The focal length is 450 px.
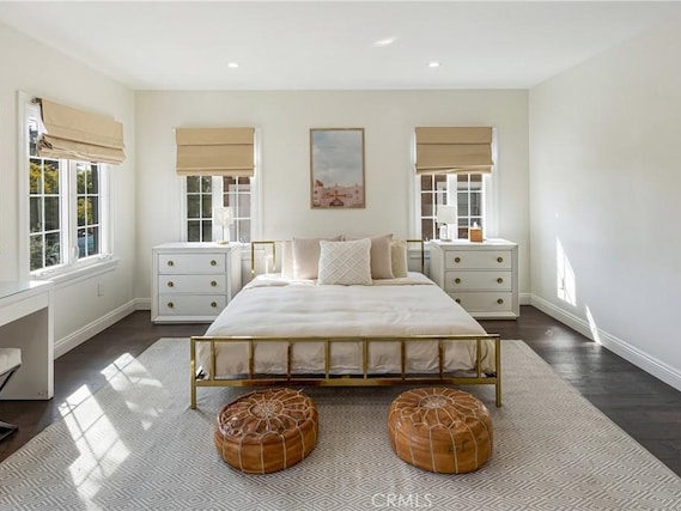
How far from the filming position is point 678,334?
10.3 ft

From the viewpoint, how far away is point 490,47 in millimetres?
3845

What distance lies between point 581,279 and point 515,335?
84 cm

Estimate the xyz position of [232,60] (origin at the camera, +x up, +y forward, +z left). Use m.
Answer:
(1.78, 4.09, 0.98)

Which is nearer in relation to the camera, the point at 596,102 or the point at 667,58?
the point at 667,58

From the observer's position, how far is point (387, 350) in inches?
111

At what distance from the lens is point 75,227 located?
13.7 ft

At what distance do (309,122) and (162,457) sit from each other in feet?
13.0

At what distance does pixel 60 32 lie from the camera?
342 centimetres

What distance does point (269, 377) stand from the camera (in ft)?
9.43

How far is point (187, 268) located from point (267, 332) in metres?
2.25

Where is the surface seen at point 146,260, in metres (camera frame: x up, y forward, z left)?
(-0.06, 5.30, 2.30)

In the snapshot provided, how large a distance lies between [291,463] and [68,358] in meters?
2.58

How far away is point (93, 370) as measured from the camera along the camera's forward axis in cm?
348

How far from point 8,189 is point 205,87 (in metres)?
2.46

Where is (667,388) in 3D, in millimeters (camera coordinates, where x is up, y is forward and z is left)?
(-913, 3133, -2245)

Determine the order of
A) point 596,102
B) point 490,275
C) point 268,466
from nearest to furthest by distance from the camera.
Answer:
point 268,466 → point 596,102 → point 490,275

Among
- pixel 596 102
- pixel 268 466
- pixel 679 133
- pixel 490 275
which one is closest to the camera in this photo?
pixel 268 466

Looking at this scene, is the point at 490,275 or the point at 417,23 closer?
the point at 417,23

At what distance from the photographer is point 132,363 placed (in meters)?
3.63

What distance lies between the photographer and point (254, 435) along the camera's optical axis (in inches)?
83.4

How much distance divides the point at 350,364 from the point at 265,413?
708 millimetres

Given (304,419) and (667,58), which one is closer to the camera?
(304,419)
